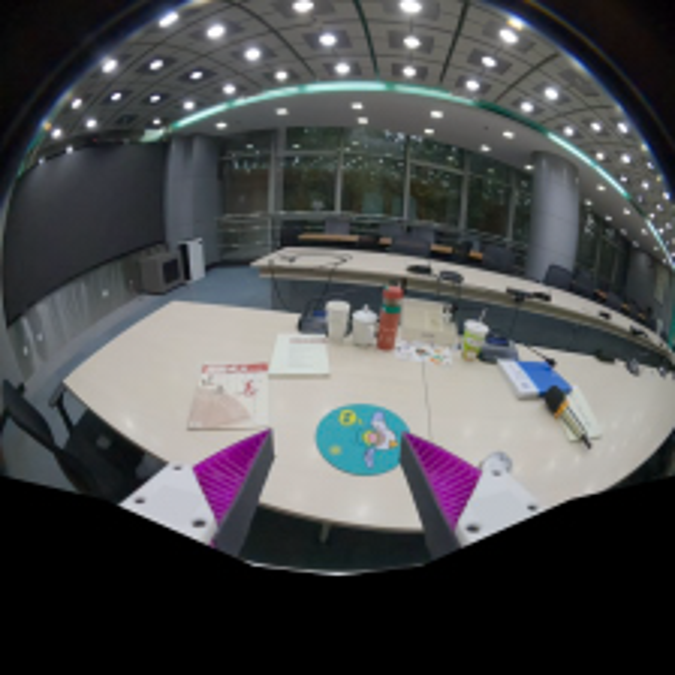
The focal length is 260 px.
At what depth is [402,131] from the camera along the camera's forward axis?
370.0cm

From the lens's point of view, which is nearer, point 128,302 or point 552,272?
point 552,272

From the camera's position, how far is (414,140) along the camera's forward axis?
157.23 inches

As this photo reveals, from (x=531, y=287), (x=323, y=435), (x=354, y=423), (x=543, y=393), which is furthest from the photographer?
(x=531, y=287)

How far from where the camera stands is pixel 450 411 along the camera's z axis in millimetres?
658

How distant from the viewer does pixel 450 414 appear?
648 millimetres

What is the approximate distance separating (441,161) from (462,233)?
5.284 feet

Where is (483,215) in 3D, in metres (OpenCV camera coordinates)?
(3.114, -2.592, 4.570)

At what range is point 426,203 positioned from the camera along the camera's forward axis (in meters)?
4.679

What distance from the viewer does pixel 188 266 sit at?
154.88 inches

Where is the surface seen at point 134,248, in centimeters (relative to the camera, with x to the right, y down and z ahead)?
(-327.6, -141.5, 307.8)

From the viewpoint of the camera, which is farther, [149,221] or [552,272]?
[149,221]

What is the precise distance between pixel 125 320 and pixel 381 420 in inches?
141.38

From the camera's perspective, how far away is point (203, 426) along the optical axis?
0.561 m

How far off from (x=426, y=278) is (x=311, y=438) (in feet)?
5.420

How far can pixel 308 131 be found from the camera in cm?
403.4

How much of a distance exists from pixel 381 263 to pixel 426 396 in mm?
1727

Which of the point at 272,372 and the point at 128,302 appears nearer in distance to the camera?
the point at 272,372

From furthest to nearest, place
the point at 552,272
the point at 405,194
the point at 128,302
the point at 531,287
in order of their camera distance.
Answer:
the point at 405,194, the point at 128,302, the point at 552,272, the point at 531,287

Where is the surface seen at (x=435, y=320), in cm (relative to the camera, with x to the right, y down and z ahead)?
(39.4, -6.4, 101.6)

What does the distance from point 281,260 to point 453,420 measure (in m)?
1.995

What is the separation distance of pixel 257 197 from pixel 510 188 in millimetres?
5492

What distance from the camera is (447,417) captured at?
638mm
